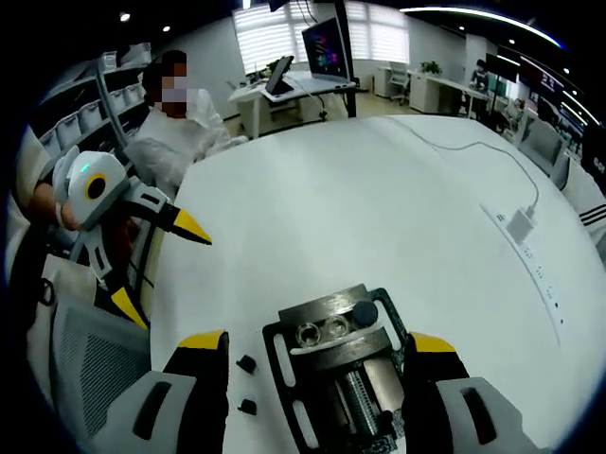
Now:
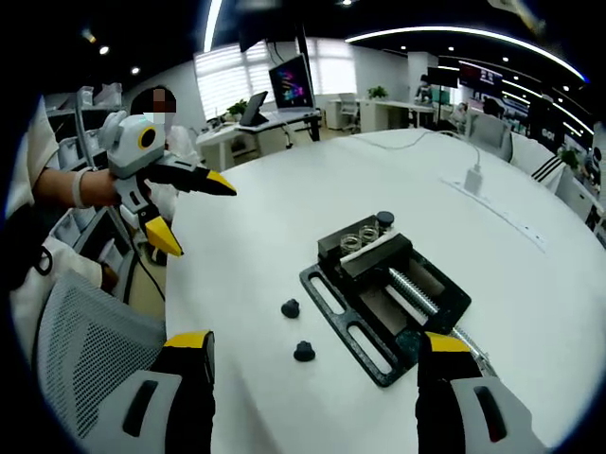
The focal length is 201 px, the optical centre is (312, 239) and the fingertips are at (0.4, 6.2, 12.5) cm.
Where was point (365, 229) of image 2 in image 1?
[336, 317]
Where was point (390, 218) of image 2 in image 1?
[371, 317]
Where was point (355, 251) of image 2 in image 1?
[310, 346]
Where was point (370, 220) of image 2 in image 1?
[354, 295]
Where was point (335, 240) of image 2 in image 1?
[296, 318]
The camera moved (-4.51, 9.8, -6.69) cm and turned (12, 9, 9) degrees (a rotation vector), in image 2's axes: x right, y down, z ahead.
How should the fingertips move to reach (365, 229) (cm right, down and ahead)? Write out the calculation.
Match in image 1: (336, 317)
Lens distortion: small
With the camera's turn undone = (336, 317) rotated by (-12, -9, -9) degrees = (322, 366)
Parallax in y = 366 - 229 = 137 px
Pixels from centre = 366 - 239 = 127 px
Depth = (focal length · move down - pixels from centre · move ahead) / parallax = (201 · 9.8 - 127 · (-6.69)) / 137 = (1969.8 - (-849.63)) / 137 = 2819.43 / 137 = 20.6 cm
Right of the camera ≈ 5.7 cm
Down from the camera ≈ -1.1 cm
Offset = (right, down, depth) - fingertips = (5.7, -1.1, 20.6) - (0.4, 6.2, 12.5) = (5.3, -7.3, 8.1) cm
Between the fingers? no
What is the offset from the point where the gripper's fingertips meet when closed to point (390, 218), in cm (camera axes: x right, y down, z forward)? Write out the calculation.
Match in image 1: (371, 317)
Lens distortion: small
With the camera's turn undone = (371, 317) rotated by (-12, -9, -9) degrees = (358, 357)
Parallax in y = 357 - 218 = 139 px
Pixels from centre = 357 - 239 = 118 px
Depth = (focal length · move down - pixels from centre · move ahead) / parallax = (201 · 9.8 - 118 · (-6.69)) / 139 = (1969.8 - (-789.42)) / 139 = 2759.22 / 139 = 19.9 cm
Right of the camera ≈ 8.2 cm
Down from the camera ≈ -2.2 cm
Offset = (right, down, depth) - fingertips = (8.2, -2.2, 19.9) - (0.4, 6.2, 12.5) = (7.8, -8.4, 7.4) cm
Between the fingers? no
